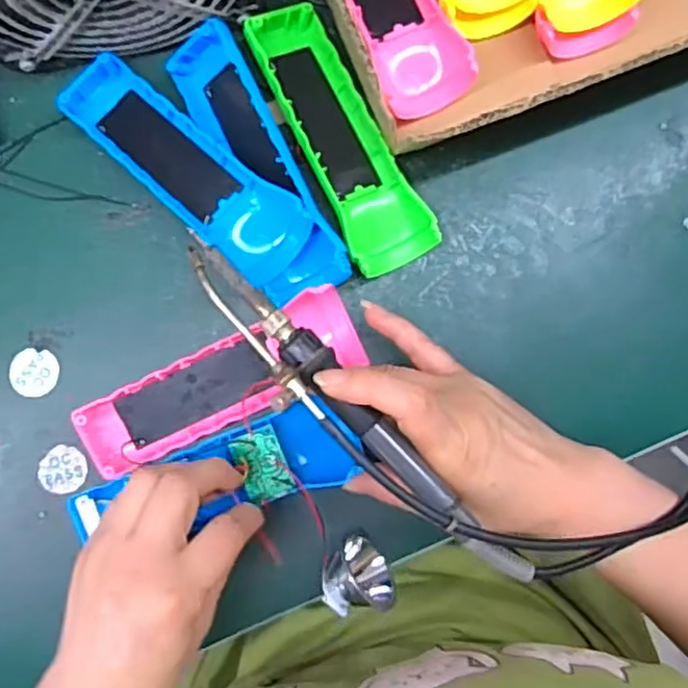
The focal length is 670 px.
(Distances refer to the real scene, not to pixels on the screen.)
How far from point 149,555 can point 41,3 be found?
0.846 ft

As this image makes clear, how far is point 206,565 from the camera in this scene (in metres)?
0.29

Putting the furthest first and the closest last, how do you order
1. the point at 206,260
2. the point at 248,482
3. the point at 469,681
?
the point at 248,482 > the point at 206,260 > the point at 469,681

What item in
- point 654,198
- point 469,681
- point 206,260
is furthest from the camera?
point 654,198

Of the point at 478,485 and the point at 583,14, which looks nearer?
the point at 478,485

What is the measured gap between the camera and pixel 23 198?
14.92 inches

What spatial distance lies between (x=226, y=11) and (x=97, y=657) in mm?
320

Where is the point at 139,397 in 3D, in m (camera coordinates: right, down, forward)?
(-0.112, 0.029, 0.366)

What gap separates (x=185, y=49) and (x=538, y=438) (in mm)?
281

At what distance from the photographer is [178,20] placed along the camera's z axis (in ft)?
1.15

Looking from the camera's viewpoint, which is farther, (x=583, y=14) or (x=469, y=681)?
(x=583, y=14)

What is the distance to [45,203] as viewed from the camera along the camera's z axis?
379 millimetres

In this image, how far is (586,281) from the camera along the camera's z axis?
38.7 centimetres

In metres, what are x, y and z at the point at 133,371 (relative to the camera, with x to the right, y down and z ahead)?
(-0.121, 0.015, 0.381)

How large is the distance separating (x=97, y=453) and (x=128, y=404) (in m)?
0.03

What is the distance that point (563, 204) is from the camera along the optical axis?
0.38m

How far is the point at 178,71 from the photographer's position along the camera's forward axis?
36.9 centimetres

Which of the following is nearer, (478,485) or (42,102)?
(478,485)

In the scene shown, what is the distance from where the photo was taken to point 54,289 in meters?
0.38

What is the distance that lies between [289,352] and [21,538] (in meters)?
0.21

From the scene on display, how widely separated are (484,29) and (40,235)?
274 millimetres

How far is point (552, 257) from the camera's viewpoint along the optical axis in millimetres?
384

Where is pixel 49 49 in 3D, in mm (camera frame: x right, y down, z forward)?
(-156, -156, 347)
